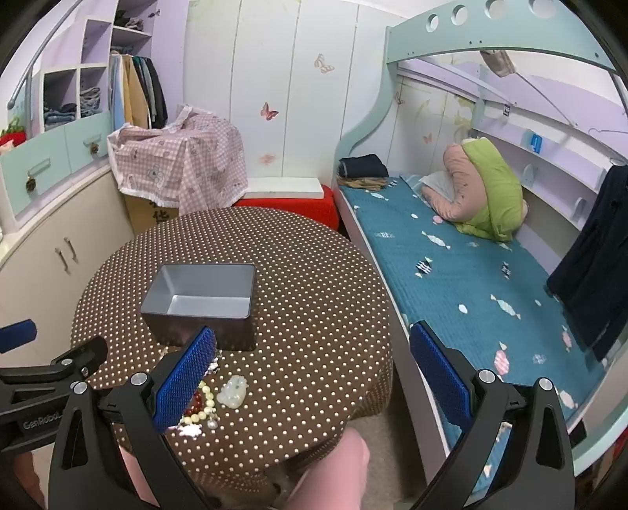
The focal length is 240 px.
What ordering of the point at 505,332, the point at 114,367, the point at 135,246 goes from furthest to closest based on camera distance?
the point at 505,332 > the point at 135,246 > the point at 114,367

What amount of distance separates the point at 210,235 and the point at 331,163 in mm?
1474

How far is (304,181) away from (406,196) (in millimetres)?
746

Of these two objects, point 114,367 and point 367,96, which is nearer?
point 114,367

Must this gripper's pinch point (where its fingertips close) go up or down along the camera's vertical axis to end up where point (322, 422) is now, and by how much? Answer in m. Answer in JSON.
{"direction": "down", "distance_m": 0.140}

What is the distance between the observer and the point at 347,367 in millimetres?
282

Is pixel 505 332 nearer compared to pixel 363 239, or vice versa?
pixel 505 332

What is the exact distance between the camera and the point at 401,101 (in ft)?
4.68

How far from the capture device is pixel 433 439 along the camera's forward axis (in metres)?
0.45

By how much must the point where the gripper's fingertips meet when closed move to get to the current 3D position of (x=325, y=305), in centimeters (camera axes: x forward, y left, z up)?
(23.7, -2.3, -3.0)

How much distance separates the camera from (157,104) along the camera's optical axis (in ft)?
3.57

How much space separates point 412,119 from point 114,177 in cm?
200.1

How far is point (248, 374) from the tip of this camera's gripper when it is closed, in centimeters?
18.5

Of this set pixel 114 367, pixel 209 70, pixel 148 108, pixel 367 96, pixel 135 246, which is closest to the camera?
pixel 114 367

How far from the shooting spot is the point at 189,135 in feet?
3.02

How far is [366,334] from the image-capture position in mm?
325

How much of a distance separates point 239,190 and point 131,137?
77.6cm

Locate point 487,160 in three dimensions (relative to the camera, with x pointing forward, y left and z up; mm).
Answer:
(1093, -1088, 618)

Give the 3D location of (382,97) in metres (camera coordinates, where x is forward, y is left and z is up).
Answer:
(1.399, -0.530, 1.179)

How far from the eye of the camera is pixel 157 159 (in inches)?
34.04

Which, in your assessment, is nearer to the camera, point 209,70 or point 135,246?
point 135,246

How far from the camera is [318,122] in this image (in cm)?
153.1

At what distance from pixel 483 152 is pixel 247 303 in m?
1.58

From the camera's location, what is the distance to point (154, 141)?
33.55 inches

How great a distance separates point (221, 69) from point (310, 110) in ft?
2.33

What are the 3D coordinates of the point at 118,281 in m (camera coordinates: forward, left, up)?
(0.361, 0.366, -0.038)

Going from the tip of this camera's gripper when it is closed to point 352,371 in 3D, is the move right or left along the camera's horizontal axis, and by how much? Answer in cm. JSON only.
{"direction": "right", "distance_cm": 5.3}
